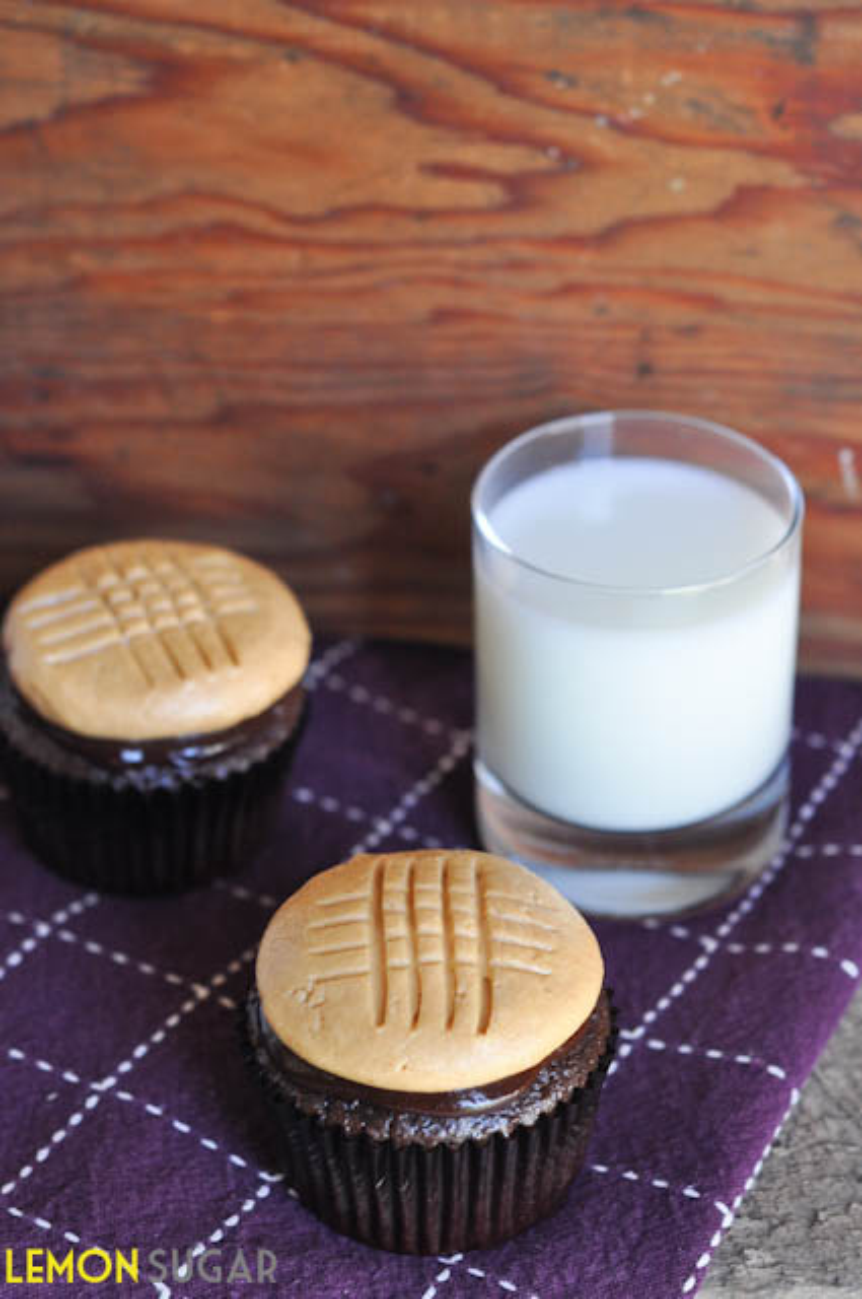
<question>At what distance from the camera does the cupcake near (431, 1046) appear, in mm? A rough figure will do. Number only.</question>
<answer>517</answer>
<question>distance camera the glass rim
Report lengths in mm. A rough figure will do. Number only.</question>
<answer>617</answer>
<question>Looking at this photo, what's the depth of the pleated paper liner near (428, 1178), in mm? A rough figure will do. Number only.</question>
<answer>524</answer>
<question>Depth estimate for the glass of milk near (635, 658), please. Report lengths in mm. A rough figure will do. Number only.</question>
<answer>574</answer>
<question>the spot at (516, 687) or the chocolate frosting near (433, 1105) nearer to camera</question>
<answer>chocolate frosting near (433, 1105)</answer>
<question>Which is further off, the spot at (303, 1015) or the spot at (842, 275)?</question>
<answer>spot at (842, 275)</answer>
